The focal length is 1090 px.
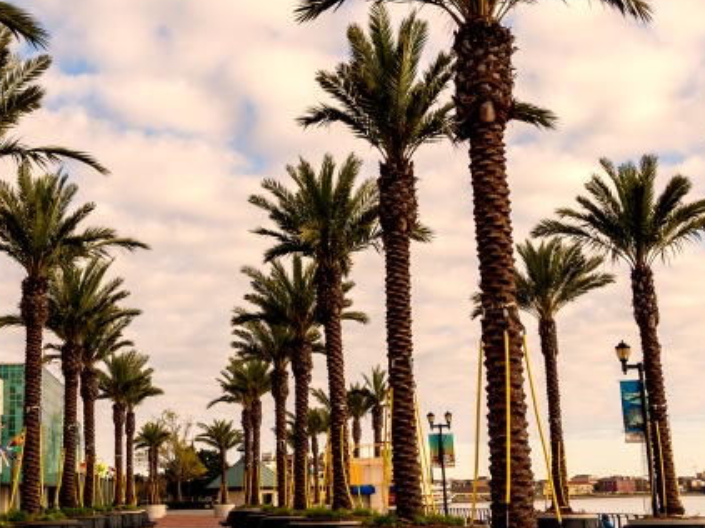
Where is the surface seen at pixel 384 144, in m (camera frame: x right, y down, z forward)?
(0.71, -2.80, 25.54)

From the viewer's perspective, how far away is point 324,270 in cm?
3438

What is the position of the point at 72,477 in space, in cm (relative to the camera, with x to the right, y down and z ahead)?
(-1006, 767, 3864)

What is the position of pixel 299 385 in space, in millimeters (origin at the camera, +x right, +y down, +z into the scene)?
(-2123, 4720, 42722)

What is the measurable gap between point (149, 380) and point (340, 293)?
127 feet

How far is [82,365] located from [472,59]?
38.2 metres

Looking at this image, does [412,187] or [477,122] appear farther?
[412,187]

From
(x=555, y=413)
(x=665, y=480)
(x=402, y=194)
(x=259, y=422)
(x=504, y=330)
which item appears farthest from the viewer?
(x=259, y=422)

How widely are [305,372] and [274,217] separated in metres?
9.39

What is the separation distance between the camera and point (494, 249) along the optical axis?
48.7ft

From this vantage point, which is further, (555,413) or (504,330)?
(555,413)

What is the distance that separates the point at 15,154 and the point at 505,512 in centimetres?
1553

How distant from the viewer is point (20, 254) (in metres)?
33.2

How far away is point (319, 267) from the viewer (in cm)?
3476

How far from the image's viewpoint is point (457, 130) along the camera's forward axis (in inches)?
621

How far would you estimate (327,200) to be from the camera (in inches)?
1321

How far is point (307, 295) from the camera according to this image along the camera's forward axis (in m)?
43.2

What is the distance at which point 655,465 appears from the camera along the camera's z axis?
106 ft

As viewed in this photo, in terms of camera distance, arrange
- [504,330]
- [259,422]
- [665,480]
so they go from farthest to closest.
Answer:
[259,422] → [665,480] → [504,330]

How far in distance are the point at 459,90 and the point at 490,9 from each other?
148 centimetres

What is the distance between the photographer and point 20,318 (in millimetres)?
39361

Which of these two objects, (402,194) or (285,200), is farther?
(285,200)

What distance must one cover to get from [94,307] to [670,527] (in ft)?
79.1
